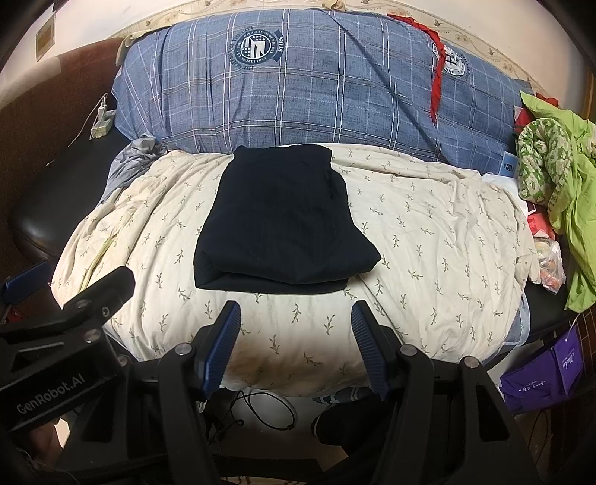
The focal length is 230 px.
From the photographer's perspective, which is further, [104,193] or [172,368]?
[104,193]

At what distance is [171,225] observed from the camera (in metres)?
0.382

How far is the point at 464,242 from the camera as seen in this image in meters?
0.364

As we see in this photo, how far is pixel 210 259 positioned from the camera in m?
0.270

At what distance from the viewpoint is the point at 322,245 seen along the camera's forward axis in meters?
0.281

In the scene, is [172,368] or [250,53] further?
[250,53]

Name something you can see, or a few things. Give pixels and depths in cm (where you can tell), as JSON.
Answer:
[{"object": "blue plaid duvet", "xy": [316, 82], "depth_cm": 50.5}, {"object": "purple bag", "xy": [540, 369]}]

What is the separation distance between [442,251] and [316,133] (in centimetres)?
43.7

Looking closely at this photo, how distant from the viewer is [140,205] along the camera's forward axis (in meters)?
0.407

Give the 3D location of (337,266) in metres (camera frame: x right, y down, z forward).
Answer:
(0.049, 0.023, 0.264)

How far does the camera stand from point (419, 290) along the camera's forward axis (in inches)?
12.35

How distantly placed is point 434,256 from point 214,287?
0.362 metres

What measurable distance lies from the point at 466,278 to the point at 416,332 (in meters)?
0.155

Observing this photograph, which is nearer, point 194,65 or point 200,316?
point 200,316

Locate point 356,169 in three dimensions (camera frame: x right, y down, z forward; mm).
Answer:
(143, -179, 503)

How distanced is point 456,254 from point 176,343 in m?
0.494

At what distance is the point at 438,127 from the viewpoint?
51.3cm

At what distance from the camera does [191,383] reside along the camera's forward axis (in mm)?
60
